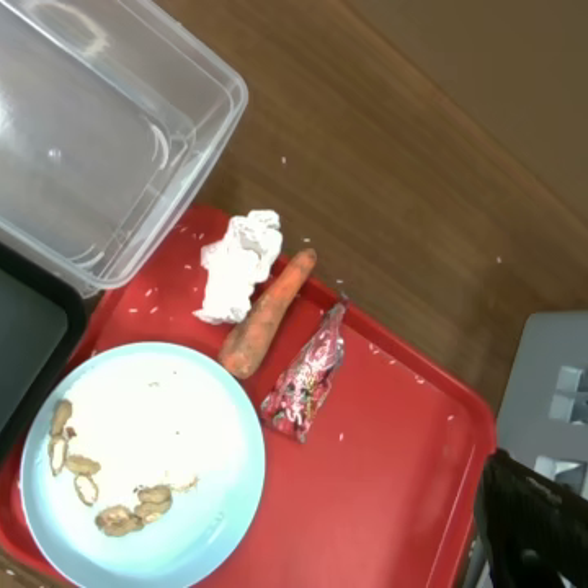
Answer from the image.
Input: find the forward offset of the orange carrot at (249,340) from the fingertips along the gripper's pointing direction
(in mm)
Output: Around 294 millimeters
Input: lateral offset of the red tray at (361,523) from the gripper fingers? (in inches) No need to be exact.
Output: 5 inches right
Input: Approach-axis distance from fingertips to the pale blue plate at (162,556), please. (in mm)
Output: Around 202 millimeters
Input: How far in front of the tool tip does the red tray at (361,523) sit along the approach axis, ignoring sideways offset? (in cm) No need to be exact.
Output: Around 26 centimeters
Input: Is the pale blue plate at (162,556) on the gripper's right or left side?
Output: Left
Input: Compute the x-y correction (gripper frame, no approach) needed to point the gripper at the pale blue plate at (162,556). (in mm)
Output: 46 millimeters left / 282 millimeters down
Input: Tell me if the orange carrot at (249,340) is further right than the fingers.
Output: Yes
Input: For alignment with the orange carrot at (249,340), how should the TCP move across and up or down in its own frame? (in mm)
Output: 20 millimeters right / 146 millimeters down
